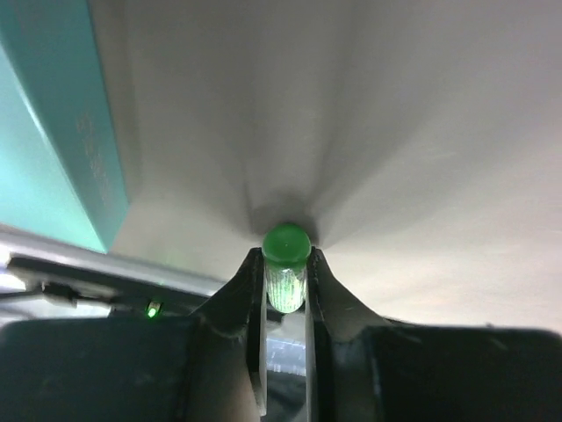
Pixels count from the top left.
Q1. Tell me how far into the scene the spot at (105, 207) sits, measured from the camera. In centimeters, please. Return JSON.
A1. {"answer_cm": 11.3}

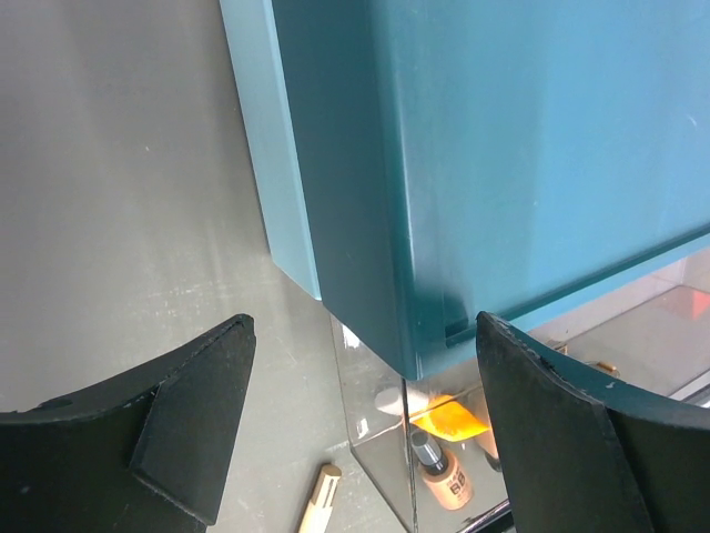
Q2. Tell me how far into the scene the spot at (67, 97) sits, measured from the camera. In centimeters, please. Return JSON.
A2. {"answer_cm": 20.9}

